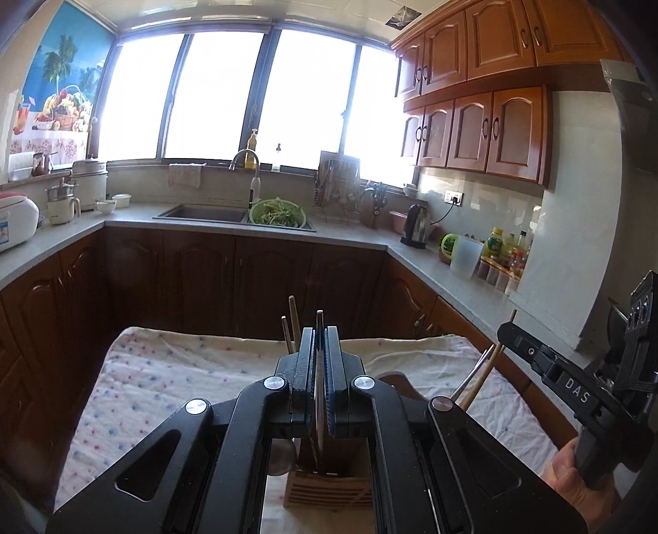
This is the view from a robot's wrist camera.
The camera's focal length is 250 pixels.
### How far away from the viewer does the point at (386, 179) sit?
The depth is 1.820 m.

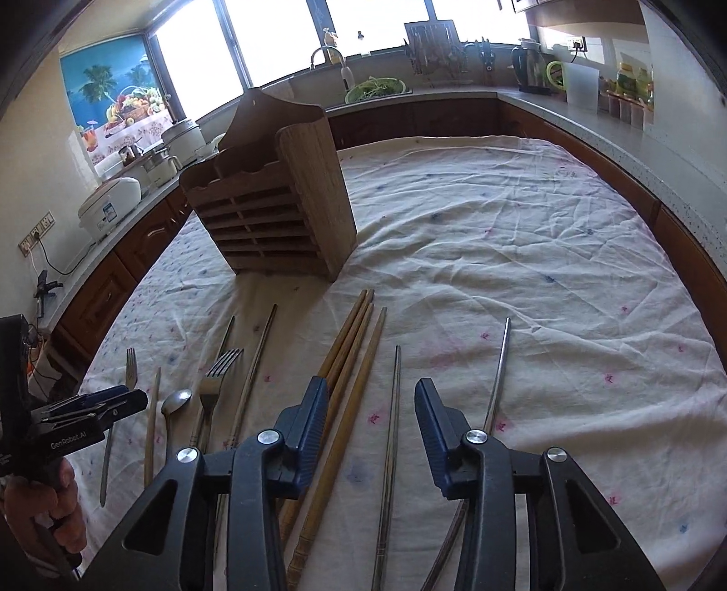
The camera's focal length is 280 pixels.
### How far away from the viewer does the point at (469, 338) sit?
The depth is 0.177 m.

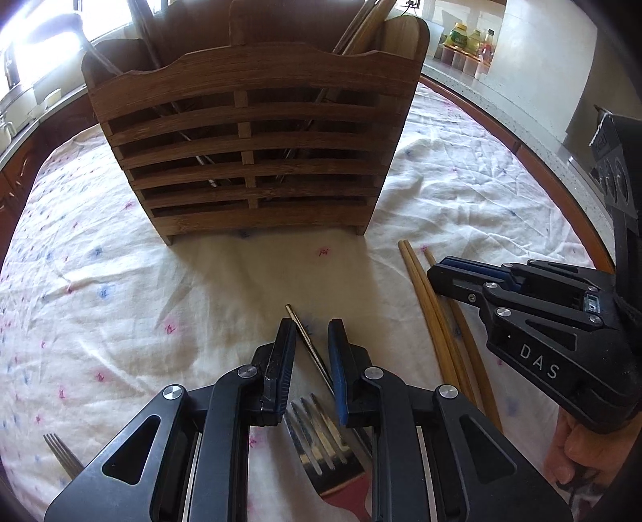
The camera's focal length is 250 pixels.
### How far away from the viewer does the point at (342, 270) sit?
The depth is 0.149 m.

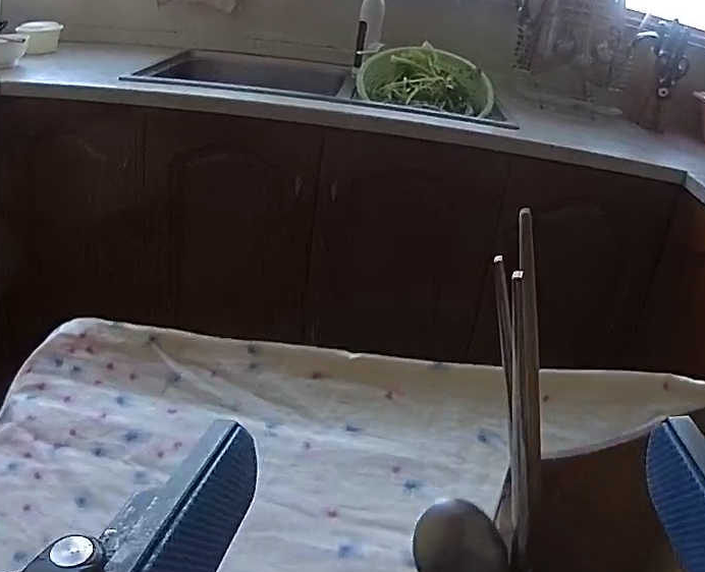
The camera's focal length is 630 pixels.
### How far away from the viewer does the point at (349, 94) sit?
The depth is 1.302 m.

